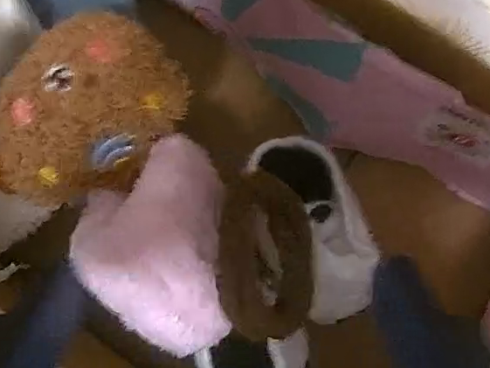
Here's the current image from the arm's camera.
When handing tools across in bottom-to-top image order, which of the brown plush toy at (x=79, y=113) or the pink fluffy slipper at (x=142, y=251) passes over first?
the pink fluffy slipper
To grab the brown scrunchie from the side while staying clear of the brown plush toy, approach from its right or left side, camera's view?
right
Claim one: the pink fluffy slipper sits left of the brown scrunchie. Claim two: the pink fluffy slipper sits right of the brown scrunchie. Which claim is true, the second claim or the first claim?
the first claim
A curtain is raised over the photo from its bottom edge. Which of the brown scrunchie or the brown plush toy gets covered first?
the brown scrunchie
Someone sees this photo directly on a screen. Which half, left or right, should they look at to find the brown plush toy?
left
